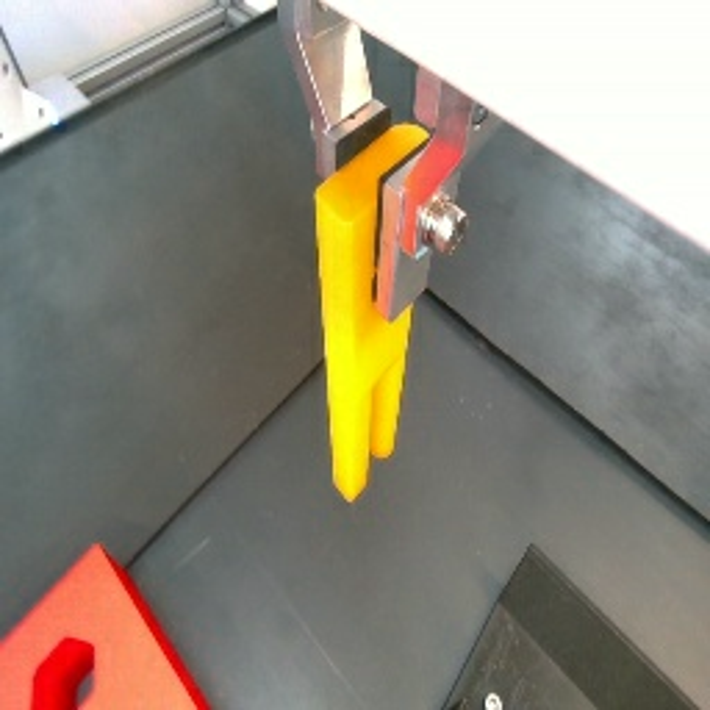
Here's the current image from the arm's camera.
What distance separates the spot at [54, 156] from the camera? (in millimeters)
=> Roughly 282 mm from the viewpoint.
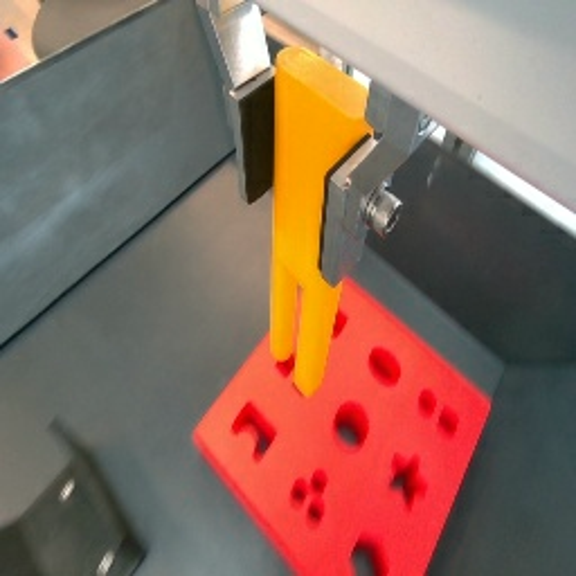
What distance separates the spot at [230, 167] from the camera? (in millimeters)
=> Roughly 609 mm from the viewpoint.
